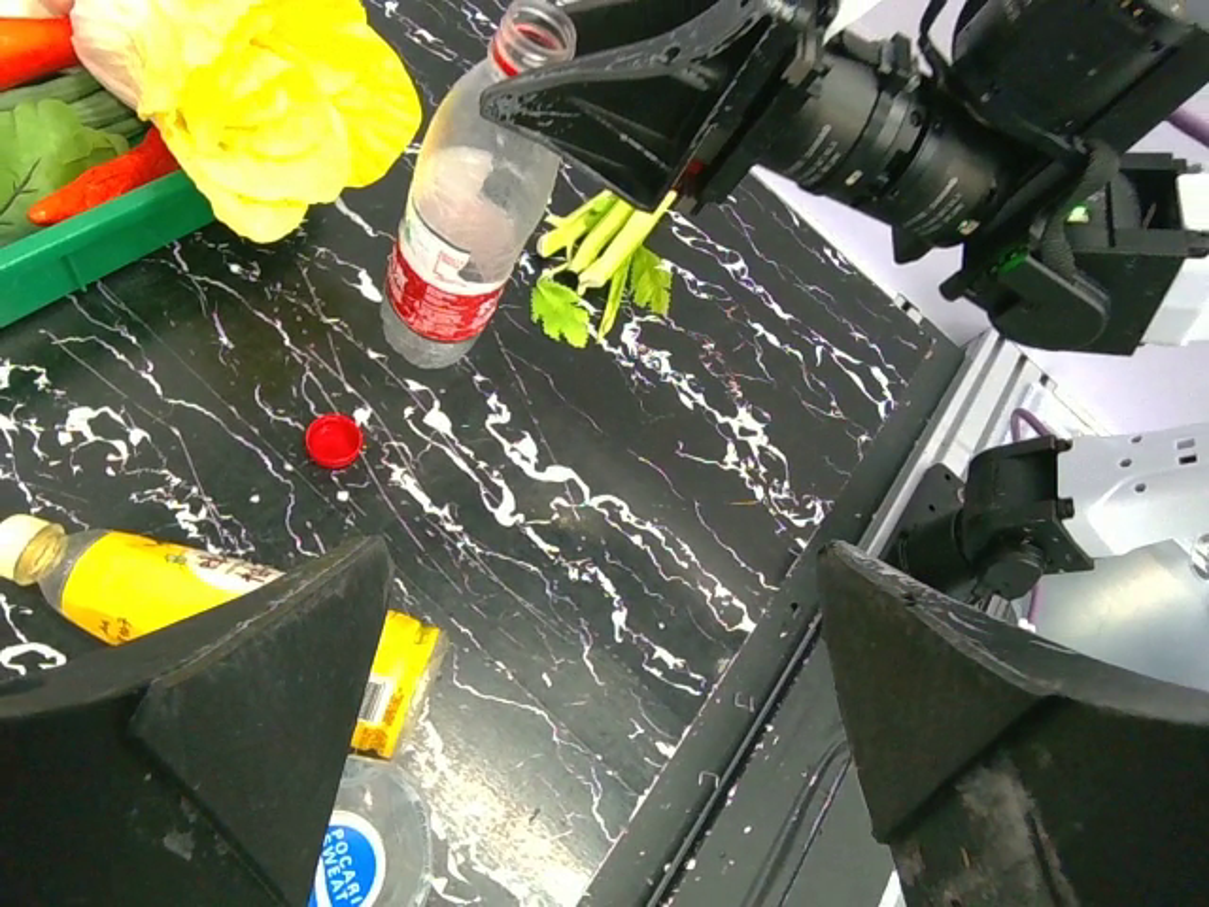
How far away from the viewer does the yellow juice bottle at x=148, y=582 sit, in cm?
34.2 centimetres

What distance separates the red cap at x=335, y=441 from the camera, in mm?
452 millimetres

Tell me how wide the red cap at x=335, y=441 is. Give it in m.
0.034 metres

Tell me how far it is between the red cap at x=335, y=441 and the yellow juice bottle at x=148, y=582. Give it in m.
0.138 metres

